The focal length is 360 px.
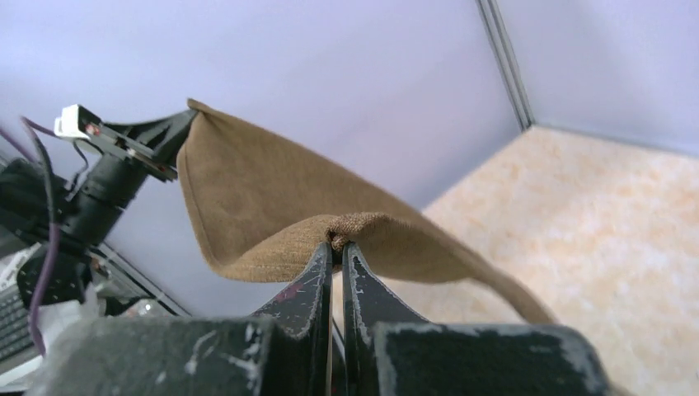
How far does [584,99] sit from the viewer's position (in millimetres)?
778

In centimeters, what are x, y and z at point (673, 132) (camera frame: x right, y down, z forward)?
(59.9, -12.6, 65.1)

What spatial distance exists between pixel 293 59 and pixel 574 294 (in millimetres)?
671

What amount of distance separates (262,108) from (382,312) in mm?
740

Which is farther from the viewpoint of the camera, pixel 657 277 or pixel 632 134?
pixel 632 134

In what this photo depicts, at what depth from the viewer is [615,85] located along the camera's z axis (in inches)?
27.38

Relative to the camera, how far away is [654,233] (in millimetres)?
554

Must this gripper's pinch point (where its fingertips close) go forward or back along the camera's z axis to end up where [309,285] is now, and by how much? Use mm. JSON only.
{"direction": "back", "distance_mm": 53}

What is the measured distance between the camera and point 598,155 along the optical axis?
73.4 cm

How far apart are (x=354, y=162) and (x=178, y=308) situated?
1.779 ft

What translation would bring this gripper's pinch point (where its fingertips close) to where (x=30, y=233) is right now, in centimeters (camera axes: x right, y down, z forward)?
(-35.4, 1.7, 24.5)

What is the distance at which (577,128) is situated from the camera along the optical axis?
840mm

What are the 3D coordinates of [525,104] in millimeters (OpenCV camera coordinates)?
(472, -258, 950)

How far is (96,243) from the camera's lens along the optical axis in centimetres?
43.6

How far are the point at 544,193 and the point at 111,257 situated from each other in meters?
0.917

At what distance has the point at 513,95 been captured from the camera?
945 millimetres

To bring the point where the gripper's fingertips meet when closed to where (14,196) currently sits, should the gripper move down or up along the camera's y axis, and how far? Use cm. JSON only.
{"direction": "up", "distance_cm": 2.4}

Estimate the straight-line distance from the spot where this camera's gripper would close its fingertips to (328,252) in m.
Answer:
0.021

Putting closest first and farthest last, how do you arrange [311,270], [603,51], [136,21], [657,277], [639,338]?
[311,270] → [639,338] → [657,277] → [136,21] → [603,51]

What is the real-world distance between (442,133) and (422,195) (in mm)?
171

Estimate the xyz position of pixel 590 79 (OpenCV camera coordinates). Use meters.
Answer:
(0.504, -0.252, 0.737)

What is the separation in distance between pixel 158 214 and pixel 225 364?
2.722 ft

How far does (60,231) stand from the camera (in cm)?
40.5

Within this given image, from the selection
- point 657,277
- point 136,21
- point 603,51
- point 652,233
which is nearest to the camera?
point 657,277

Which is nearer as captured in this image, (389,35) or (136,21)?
(136,21)

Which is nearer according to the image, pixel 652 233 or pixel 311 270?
pixel 311 270

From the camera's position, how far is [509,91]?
946 millimetres
